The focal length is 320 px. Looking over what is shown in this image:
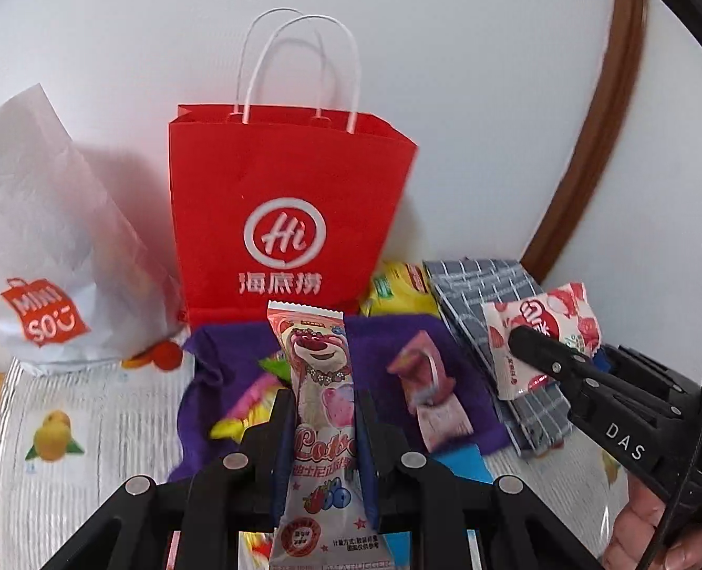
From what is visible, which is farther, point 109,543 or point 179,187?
point 179,187

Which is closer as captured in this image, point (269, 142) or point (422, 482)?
point (422, 482)

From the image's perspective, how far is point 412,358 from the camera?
37.4 cm

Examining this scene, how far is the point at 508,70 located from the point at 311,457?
0.537 m

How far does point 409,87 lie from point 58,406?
58.1 cm

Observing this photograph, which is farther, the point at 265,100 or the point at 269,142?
the point at 265,100

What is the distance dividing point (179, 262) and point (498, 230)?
1.849ft

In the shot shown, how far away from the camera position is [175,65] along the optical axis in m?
0.248

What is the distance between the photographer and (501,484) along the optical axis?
65 millimetres

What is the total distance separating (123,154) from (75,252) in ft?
0.501

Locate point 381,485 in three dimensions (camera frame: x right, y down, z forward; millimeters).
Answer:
(9, 50, 70)

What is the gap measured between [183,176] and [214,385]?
21.2cm

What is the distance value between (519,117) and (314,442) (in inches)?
21.80

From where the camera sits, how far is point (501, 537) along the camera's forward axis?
0.051 m

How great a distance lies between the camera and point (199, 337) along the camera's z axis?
1.097 feet

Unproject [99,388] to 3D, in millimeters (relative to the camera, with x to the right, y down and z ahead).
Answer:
(-290, 114, 276)

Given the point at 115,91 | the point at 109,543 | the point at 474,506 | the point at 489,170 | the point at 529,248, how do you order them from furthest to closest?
the point at 529,248
the point at 489,170
the point at 115,91
the point at 474,506
the point at 109,543

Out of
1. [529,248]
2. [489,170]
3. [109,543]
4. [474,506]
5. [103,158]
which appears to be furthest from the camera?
[529,248]

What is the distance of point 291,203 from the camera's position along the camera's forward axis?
301mm

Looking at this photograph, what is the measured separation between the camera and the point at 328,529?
0.260 feet

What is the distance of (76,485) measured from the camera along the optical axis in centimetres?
18.2

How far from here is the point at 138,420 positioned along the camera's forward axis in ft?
0.873

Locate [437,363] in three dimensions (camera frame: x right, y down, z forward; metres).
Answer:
(0.104, 0.091, 0.367)
